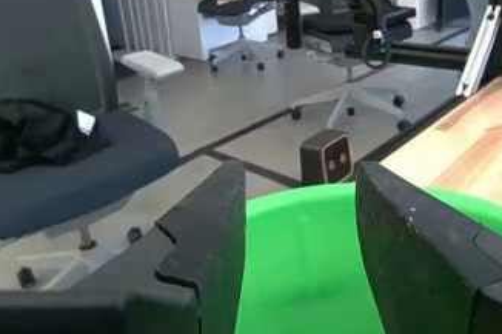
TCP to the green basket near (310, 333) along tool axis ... 7.9 centimeters.
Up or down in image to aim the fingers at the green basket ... Down.
